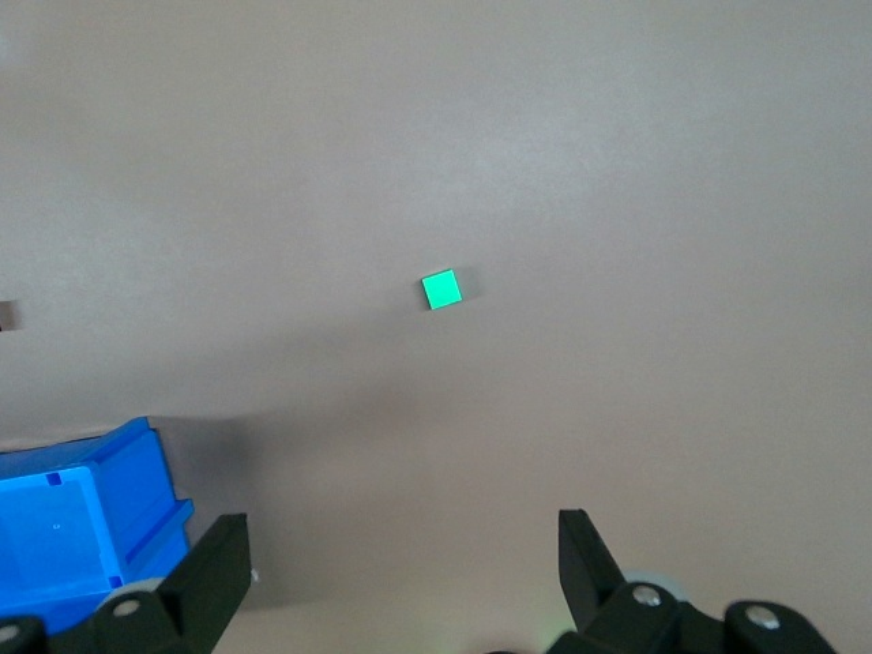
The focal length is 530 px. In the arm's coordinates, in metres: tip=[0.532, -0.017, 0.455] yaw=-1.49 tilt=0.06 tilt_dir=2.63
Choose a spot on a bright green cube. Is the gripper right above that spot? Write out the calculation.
Bright green cube: at (440, 286)
Spot straight below the gripper: (439, 315)
Error right in the picture ≈ 0.002 m
Error up in the picture ≈ 0.036 m
Picture right, in the arm's axes = (cos(yaw), sin(yaw)) = (cos(-1.49), sin(-1.49)) = (0.081, -0.997)
Picture up, in the arm's axes = (-sin(yaw), cos(yaw)) = (0.997, 0.081)
Move = error right * picture right + error up * picture up = 0.002 * (0.081, -0.997) + 0.036 * (0.997, 0.081) = (0.036, 0.001) m
Target = tip + move = (0.532, -0.017) + (0.036, 0.001) = (0.568, -0.016) m
Distance to move = sqrt(0.036^2 + 0.001^2) = 0.036 m
Lined up (within 0.02 m)? 0.036 >= 0.02, so no
